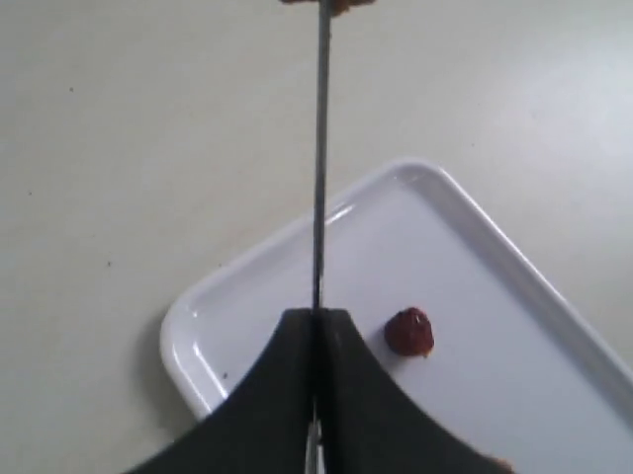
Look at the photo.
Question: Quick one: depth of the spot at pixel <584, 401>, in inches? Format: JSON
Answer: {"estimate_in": 10.4}

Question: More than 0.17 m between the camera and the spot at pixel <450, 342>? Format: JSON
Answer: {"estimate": true}

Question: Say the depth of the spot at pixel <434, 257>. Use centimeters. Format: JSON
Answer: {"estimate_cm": 28.2}

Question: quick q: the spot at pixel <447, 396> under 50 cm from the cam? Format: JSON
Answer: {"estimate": true}

